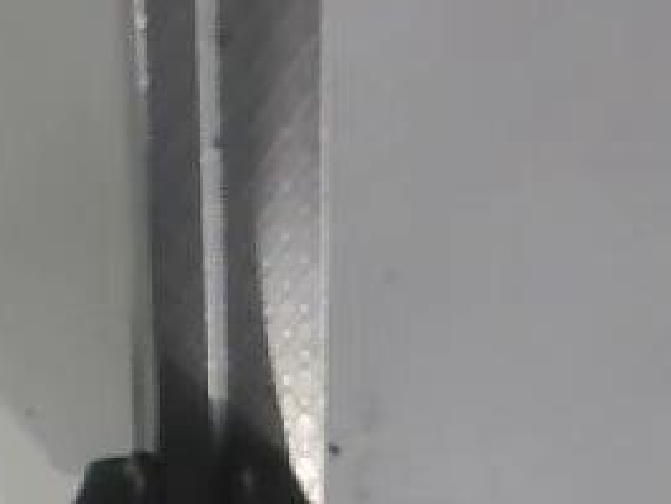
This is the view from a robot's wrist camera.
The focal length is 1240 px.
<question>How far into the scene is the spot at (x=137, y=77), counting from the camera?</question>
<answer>Close to 112 mm.</answer>
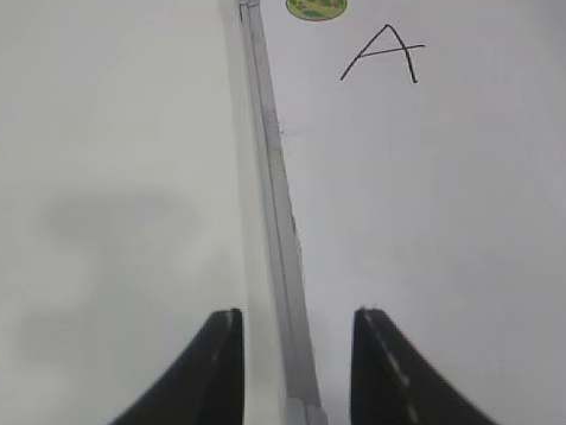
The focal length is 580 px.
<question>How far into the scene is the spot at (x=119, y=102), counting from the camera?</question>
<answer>Close to 459 mm.</answer>
